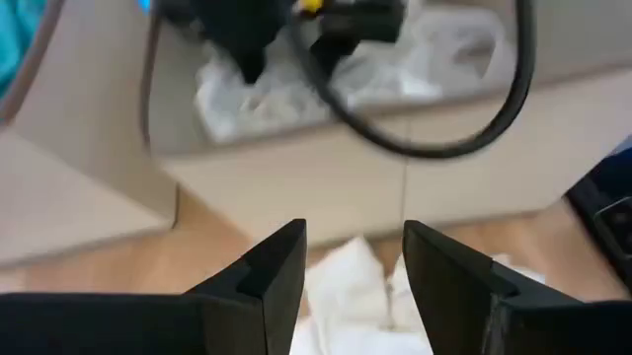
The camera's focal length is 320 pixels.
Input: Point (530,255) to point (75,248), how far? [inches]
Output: 19.3 inches
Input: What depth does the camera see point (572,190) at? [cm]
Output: 31.3 centimeters
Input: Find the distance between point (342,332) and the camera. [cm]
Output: 26.0 centimeters
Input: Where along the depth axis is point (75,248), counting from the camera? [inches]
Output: 14.6 inches
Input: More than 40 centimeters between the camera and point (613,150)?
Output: nope
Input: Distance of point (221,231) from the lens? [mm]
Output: 364 millimeters
